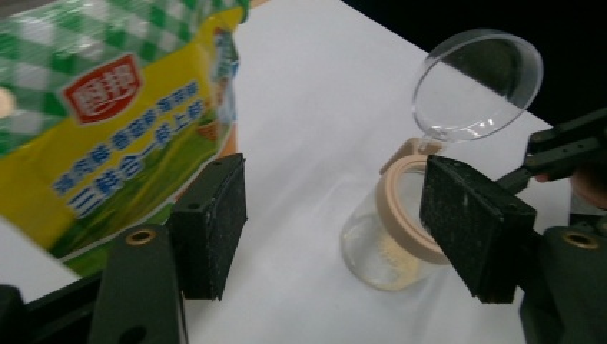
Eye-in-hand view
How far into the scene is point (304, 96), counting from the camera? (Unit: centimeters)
37.9 cm
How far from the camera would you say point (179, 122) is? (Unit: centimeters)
10.8 cm
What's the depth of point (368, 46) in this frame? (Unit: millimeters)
473 mm
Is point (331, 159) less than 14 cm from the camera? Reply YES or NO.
NO
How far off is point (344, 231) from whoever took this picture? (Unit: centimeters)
28.9 cm
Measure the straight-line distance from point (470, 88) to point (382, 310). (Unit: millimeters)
186 mm
